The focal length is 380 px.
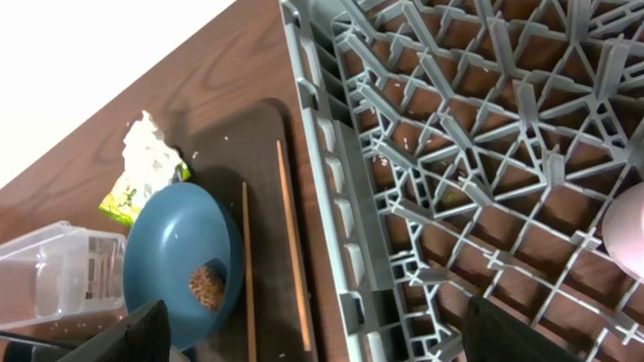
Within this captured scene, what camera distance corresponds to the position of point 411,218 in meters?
0.347

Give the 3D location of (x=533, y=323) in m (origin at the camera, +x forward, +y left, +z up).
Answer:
(0.288, -0.161, -0.109)

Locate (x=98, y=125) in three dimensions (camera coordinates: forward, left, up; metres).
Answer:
(0.714, 0.422, 0.106)

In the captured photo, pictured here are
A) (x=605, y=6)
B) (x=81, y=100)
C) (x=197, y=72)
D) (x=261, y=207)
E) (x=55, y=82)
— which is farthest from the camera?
(x=81, y=100)

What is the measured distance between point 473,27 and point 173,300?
48.0 centimetres

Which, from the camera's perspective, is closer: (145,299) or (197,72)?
(145,299)

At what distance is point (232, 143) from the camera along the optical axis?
0.510 metres

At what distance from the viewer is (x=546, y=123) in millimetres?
308

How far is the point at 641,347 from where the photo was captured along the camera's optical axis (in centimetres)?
25.6

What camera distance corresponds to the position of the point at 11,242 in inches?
23.48

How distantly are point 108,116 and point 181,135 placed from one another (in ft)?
0.741

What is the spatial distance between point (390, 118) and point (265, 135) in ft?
0.570

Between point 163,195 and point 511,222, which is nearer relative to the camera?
point 511,222

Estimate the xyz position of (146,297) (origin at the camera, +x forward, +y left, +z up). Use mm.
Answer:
(506, 236, -158)

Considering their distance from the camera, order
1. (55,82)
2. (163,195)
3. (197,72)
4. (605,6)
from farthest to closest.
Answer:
(55,82)
(197,72)
(163,195)
(605,6)

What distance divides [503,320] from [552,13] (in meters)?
0.340

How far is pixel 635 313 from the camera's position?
0.263 meters

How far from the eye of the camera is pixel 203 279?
1.481 ft

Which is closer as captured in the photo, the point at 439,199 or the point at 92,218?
the point at 439,199

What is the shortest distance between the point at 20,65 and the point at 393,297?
65.5cm

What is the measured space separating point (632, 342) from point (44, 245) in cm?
76.1

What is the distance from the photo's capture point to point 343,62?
0.426 meters

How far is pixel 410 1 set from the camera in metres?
0.356
